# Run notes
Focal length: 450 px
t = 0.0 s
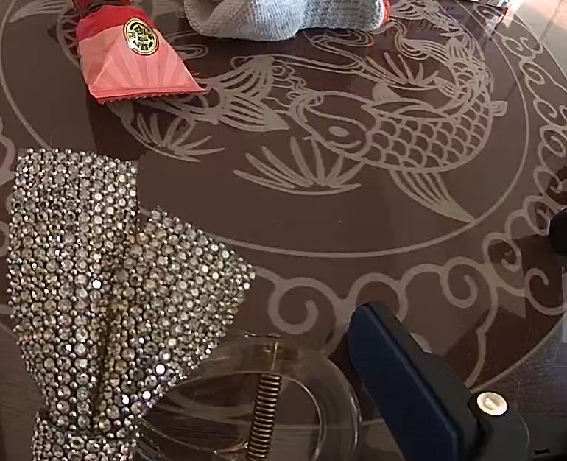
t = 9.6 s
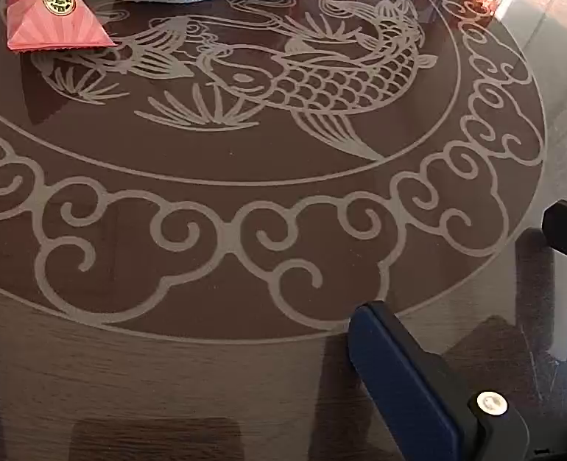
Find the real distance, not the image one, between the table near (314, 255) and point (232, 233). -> About 26mm.
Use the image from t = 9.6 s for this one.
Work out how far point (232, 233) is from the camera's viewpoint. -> About 133mm.
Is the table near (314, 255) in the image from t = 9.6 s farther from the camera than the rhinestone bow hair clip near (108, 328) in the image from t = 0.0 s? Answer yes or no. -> Yes.
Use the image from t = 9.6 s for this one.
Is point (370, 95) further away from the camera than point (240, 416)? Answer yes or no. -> Yes.
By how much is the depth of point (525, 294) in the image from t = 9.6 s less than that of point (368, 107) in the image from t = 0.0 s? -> 24mm.
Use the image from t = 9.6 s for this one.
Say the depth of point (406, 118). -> About 176mm.
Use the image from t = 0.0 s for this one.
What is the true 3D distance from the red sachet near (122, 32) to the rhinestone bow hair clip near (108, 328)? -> About 102mm.
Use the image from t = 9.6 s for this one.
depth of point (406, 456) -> About 87mm.
